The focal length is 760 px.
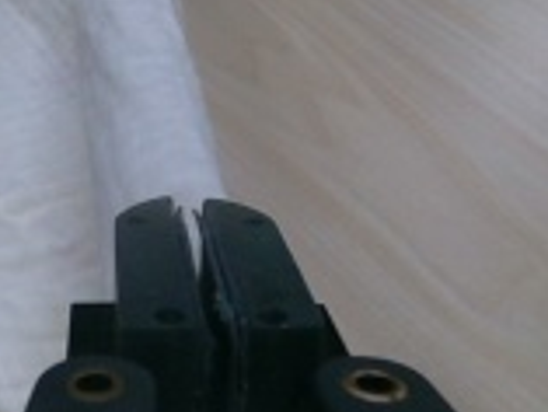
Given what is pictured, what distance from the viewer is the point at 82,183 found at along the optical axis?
22.8 cm

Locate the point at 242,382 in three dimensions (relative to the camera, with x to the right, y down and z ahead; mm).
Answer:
(-3, 18, 78)

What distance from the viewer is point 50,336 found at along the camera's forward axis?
0.622 ft

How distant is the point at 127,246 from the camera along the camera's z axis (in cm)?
9.2

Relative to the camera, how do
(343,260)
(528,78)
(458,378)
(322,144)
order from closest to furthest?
(458,378) → (343,260) → (322,144) → (528,78)

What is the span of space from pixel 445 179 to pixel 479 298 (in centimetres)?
4.5

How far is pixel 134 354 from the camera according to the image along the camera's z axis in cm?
7.7

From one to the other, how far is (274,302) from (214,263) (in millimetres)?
13

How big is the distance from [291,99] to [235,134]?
0.085 ft

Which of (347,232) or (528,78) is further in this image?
(528,78)

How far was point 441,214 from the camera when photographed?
0.229 meters

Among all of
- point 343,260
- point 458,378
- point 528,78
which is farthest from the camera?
point 528,78

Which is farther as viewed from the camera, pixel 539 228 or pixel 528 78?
pixel 528 78

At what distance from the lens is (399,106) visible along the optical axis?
26.4 centimetres

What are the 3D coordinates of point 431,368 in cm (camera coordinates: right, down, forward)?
(3.6, 3.9, 19.2)

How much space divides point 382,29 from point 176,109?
0.165 metres

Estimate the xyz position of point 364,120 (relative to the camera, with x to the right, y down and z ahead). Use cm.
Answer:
(2.8, -2.8, 25.8)

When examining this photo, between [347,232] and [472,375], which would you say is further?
[347,232]

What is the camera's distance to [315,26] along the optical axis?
0.297 meters

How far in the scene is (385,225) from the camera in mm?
224

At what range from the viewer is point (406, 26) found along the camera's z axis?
0.973 feet

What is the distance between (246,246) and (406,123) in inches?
6.75
